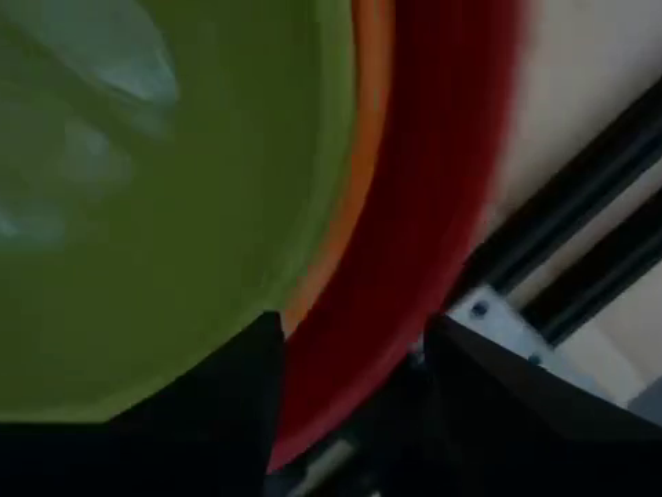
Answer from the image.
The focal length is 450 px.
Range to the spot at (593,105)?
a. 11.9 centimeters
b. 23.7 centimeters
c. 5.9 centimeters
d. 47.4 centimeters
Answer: b.
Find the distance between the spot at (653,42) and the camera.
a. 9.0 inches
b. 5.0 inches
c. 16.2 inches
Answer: a.
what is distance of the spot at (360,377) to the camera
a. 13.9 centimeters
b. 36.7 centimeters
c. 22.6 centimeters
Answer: c.
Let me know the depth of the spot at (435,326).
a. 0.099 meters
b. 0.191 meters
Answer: a.
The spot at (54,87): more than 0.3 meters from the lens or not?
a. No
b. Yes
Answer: a.
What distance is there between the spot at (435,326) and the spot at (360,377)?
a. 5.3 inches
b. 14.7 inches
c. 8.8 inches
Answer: a.
